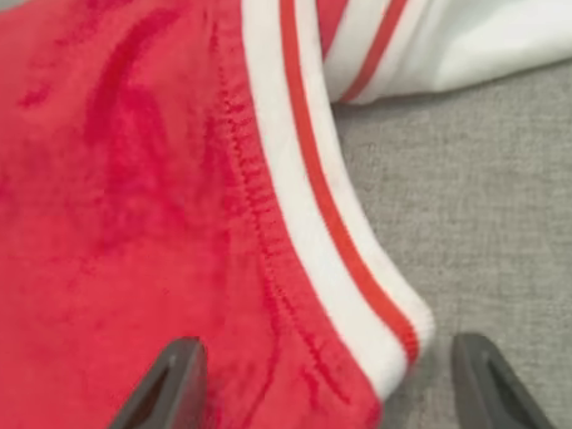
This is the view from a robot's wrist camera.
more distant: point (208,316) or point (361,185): point (361,185)
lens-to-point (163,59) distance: 14.3 cm
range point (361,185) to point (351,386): 5.7 cm
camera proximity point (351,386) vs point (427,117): point (351,386)
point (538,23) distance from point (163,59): 9.1 cm
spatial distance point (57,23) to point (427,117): 9.2 cm
